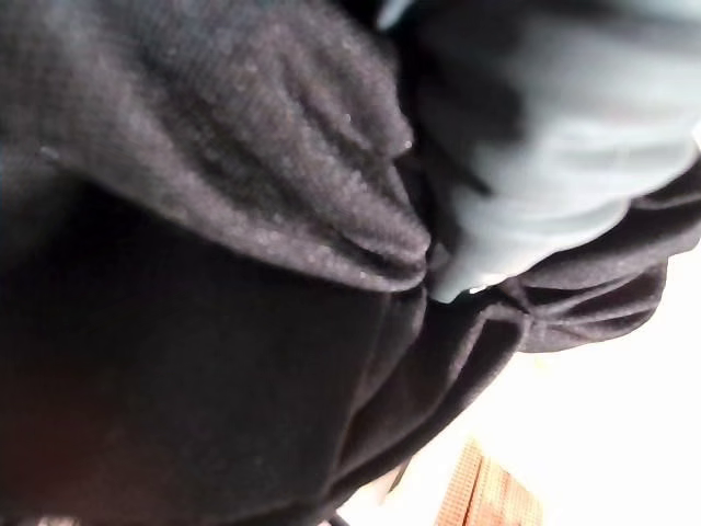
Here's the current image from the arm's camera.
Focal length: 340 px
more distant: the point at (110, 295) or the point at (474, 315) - The point at (474, 315).
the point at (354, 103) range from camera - 6.5 cm.
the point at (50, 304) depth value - 6.7 cm.
